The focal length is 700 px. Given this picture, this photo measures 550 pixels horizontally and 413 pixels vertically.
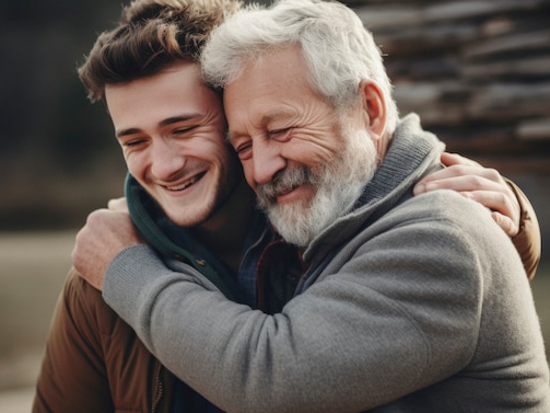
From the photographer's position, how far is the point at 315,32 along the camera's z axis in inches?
83.6

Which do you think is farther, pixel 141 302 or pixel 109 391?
pixel 109 391

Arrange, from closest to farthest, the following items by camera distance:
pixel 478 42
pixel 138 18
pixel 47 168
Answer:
pixel 138 18 → pixel 478 42 → pixel 47 168

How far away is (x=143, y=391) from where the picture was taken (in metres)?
2.19

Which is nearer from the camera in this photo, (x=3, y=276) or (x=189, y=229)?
(x=189, y=229)

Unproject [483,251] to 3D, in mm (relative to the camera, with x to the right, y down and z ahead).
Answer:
(513, 110, 1726)

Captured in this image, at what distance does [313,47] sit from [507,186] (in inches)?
29.4

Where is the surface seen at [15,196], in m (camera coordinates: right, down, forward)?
(-6.22, -0.24, 16.73)

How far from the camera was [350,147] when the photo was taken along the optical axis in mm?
2157

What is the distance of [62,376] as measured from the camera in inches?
93.5

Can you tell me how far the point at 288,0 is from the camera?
2274 millimetres

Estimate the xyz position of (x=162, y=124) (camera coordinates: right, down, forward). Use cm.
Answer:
(-38, -28, 236)

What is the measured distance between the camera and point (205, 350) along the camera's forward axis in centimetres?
176

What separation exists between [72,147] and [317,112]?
16466mm

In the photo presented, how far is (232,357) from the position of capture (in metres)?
1.72

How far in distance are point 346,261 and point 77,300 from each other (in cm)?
100

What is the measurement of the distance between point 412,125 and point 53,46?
1697 centimetres

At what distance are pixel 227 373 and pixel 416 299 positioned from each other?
1.62 feet

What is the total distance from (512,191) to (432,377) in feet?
2.53

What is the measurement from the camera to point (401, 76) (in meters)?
5.34

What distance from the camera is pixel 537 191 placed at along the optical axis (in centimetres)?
895

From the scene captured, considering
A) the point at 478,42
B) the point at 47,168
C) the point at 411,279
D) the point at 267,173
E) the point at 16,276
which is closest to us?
the point at 411,279

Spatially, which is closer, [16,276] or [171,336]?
[171,336]
